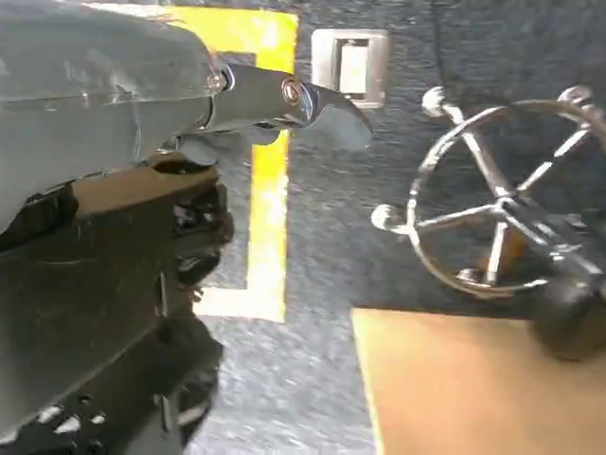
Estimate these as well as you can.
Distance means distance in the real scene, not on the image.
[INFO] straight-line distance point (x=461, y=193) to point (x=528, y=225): 11 centimetres
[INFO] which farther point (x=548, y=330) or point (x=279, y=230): point (x=279, y=230)
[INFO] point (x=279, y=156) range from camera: 52 centimetres
